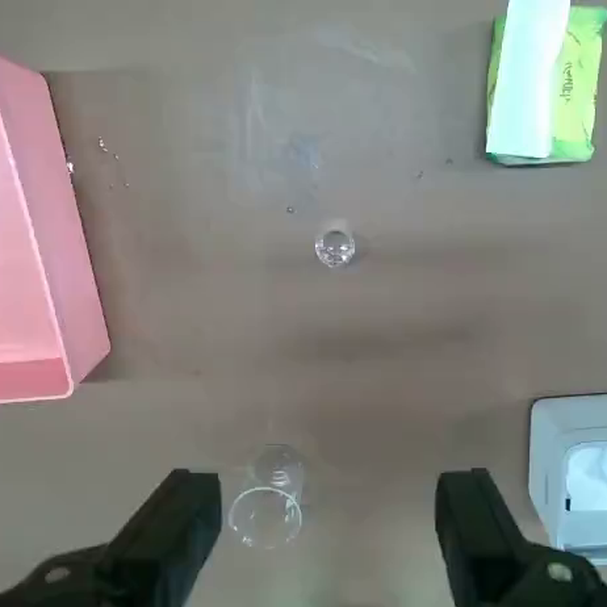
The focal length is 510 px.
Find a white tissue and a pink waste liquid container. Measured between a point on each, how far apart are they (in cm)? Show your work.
White tissue: at (536, 22), depth: about 43.0 cm
Pink waste liquid container: at (22, 327), depth: about 57.6 cm
Difference across the image: about 59.8 cm
Depth difference = 57.6 - 43.0 = 14.6 cm
Distance = sqrt(difference across the image^2 + depth difference^2) = sqrt(59.8^2 + 14.6^2) = 61.6 cm
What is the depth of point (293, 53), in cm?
50.1
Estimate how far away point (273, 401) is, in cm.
60.7
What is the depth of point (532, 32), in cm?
43.4
